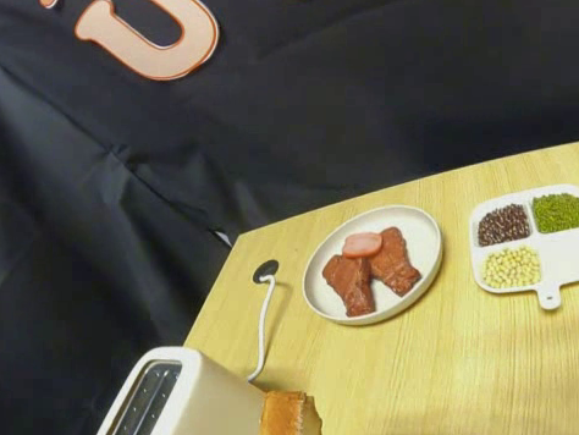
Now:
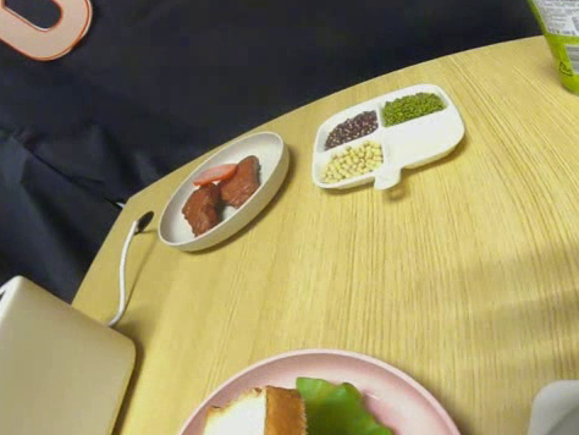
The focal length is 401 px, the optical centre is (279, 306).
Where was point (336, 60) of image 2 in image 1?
[469, 127]
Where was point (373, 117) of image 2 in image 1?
[522, 215]
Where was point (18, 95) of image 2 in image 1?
[120, 111]
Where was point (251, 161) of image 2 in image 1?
[395, 235]
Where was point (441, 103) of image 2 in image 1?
out of view
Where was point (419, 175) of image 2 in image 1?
[570, 291]
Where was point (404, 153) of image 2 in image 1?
[561, 268]
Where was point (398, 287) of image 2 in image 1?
[553, 396]
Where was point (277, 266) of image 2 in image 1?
[442, 357]
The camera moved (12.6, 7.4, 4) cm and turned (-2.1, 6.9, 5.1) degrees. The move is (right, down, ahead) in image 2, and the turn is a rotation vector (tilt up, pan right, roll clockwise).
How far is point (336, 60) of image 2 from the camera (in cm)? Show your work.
In image 1: (469, 127)
Lens distortion: too large to triangulate
Estimated depth: about 54.4 cm
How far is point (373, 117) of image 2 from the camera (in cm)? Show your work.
In image 1: (522, 215)
Lens distortion: too large to triangulate
Estimated depth: about 39.4 cm
